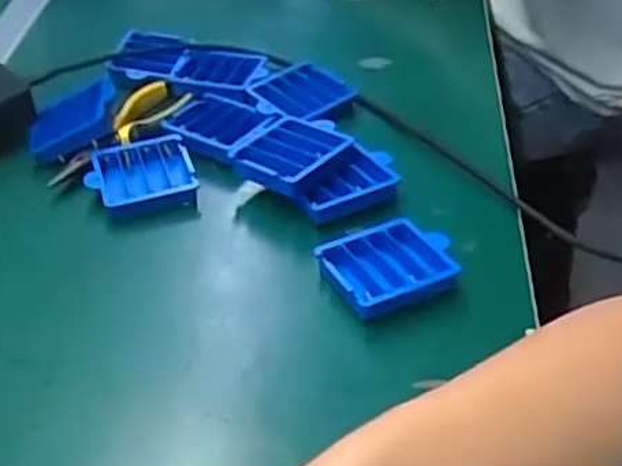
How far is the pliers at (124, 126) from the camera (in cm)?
60.8
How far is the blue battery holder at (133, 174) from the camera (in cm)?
57.3
